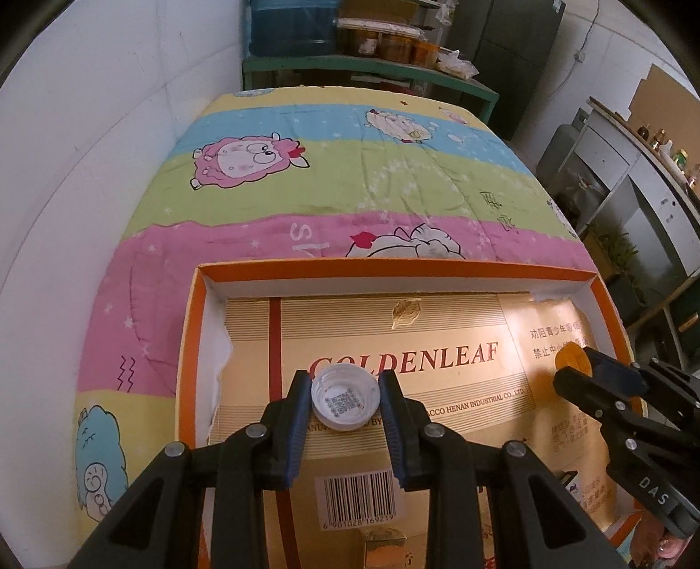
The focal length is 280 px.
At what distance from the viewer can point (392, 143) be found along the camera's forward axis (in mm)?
284

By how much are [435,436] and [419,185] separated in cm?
22.0

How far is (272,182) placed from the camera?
21.6cm

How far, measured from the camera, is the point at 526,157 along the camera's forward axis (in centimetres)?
165.5

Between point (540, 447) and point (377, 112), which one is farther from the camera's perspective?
point (377, 112)

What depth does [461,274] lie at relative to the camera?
0.505ft

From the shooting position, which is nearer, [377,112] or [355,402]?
[355,402]

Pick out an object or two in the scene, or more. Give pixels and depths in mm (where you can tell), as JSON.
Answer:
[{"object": "striped cartoon quilt", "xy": [304, 195], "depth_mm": 209}, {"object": "white wall", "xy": [103, 128]}, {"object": "orange-rimmed box", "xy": [394, 266], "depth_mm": 143}, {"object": "white bottle cap", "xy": [344, 404], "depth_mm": 115}]

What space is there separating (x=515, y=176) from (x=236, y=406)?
1.304 feet

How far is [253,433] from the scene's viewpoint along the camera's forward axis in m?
0.07

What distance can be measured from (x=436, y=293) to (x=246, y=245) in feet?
0.42

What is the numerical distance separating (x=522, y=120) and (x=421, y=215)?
2255mm

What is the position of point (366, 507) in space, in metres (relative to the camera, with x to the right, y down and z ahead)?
(0.008, 0.100, 0.094)

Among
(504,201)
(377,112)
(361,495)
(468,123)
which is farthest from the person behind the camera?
(468,123)

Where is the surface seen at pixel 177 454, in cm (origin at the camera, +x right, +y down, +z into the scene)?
(-5.1, 4.9, 5.7)

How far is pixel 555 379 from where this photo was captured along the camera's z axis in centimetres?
12.5

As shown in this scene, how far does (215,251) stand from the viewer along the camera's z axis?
0.17m

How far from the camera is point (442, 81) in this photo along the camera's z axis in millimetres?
650
